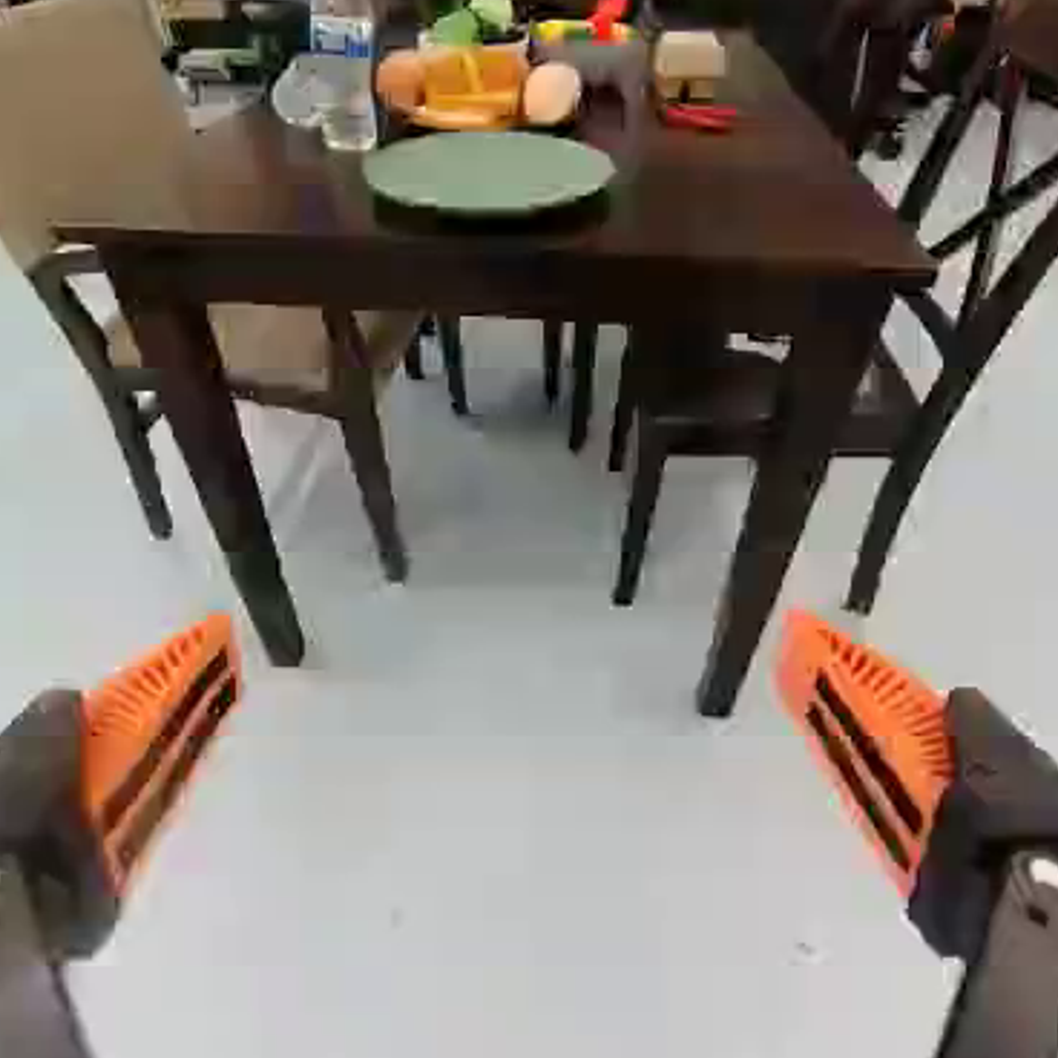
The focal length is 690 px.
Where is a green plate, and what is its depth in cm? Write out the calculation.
Location: (455, 173)
Edge pixels: (366, 175), (613, 175)
Apparent size = 613 − 366 = 247 px
True size ≈ 24.5 cm
Depth = focal length × true size / apparent size = 690 × 24.5 / 247 = 68.4 cm
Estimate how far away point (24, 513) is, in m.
1.343
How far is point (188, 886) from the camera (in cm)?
85.5
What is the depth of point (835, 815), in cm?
92.8
